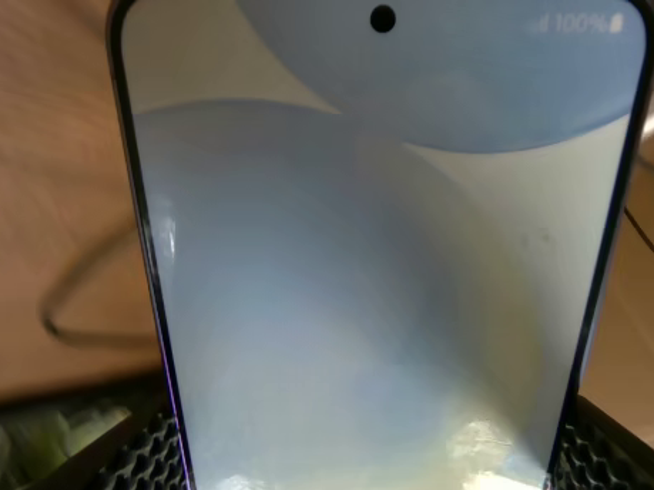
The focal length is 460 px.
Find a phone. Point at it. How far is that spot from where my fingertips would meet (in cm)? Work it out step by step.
Where the fingertips would meet: pixel (351, 420), depth ≈ 9.5 cm
Phone: pixel (381, 143), depth ≈ 6.4 cm
Ahead = object depth − fingertip depth = 6.4 − 9.5 = -3.1 cm
Right of the fingertips ≈ 0.4 cm
Down from the fingertips ≈ -4.9 cm
Distance = √(ahead² + right² + down²) = √((-3.1)² + 0.4² + (-4.9)²) = 5.8 cm
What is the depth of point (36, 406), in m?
0.431
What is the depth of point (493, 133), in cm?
6.3
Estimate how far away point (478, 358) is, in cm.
7.7
